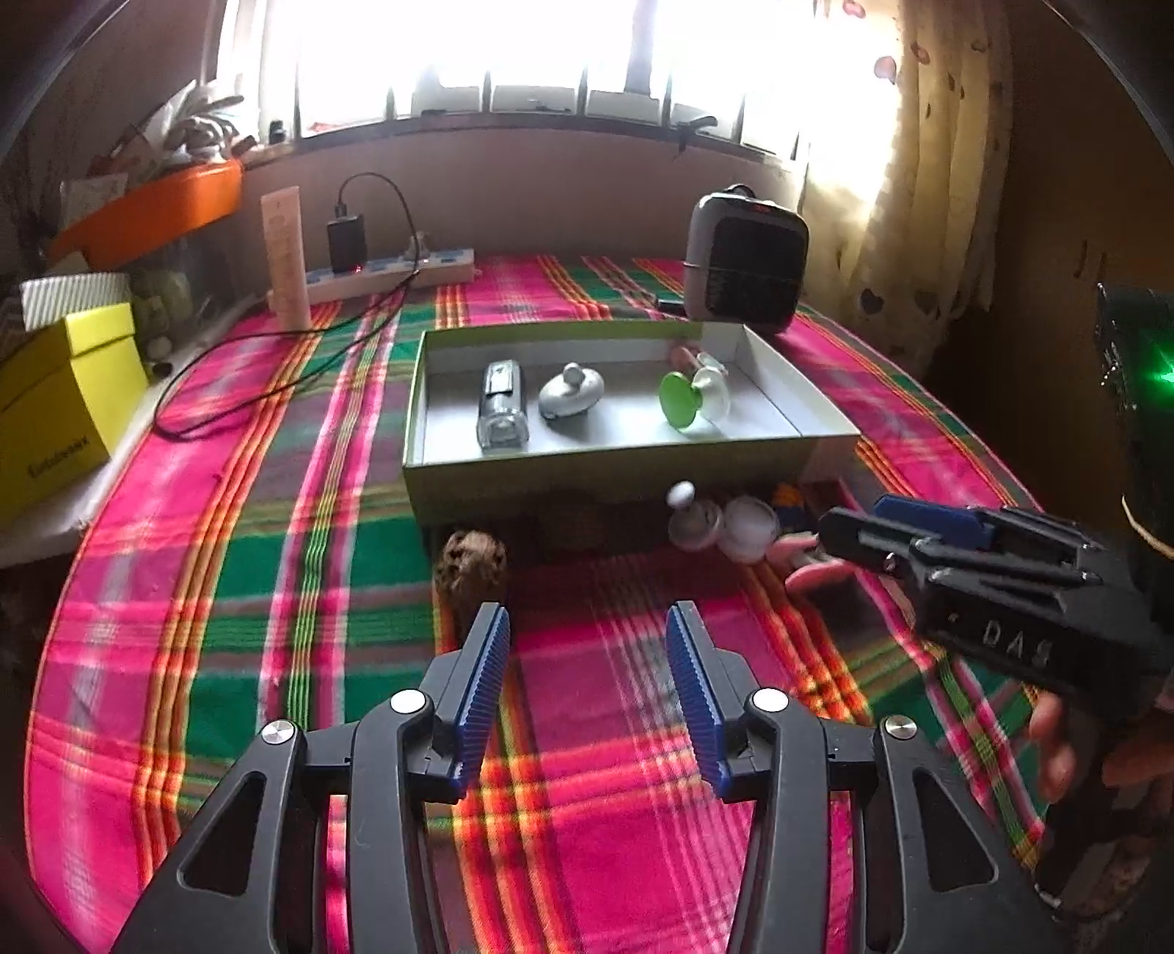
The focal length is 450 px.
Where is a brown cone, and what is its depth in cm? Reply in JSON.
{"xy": [472, 569], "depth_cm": 15.3}
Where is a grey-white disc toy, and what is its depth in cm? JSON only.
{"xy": [570, 390], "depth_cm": 25.1}
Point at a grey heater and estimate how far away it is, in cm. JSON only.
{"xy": [743, 252], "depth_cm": 34.3}
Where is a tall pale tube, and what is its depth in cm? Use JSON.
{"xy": [285, 257], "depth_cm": 30.0}
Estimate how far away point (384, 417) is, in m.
0.256
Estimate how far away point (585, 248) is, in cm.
61.5
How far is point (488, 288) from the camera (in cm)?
44.5
